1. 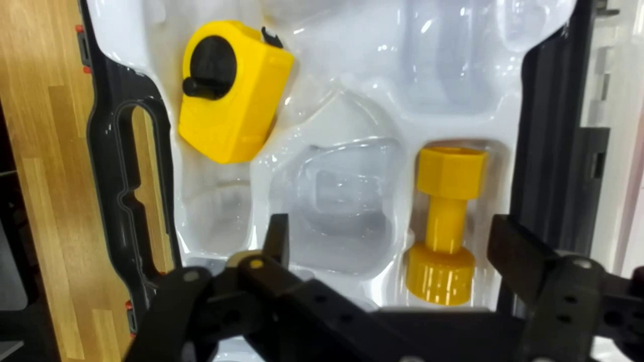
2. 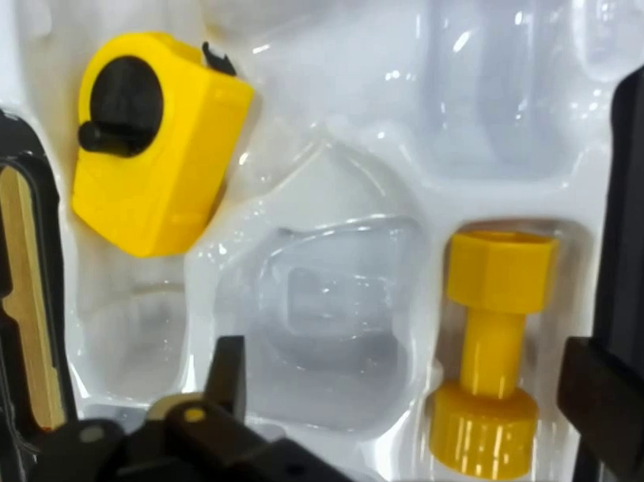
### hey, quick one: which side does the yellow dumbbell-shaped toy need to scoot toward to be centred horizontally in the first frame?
left

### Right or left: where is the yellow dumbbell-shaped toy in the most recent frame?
right

